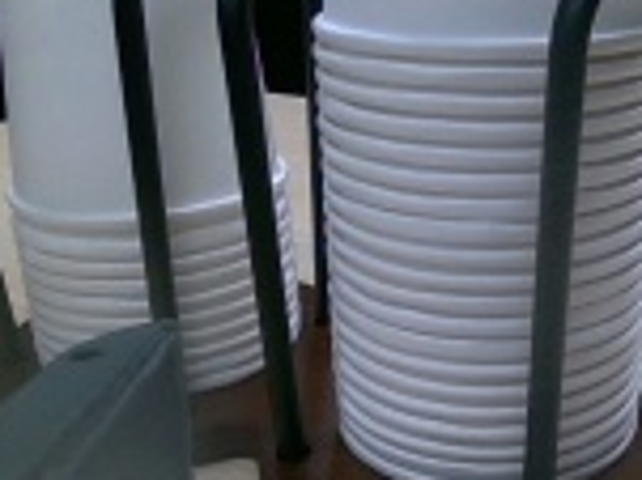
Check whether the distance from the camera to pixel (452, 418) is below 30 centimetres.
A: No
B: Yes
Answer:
B
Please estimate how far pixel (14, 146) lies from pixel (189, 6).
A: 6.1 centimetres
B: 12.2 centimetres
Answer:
A
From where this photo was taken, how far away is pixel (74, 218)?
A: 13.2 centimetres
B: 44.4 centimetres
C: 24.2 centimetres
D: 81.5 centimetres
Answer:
C
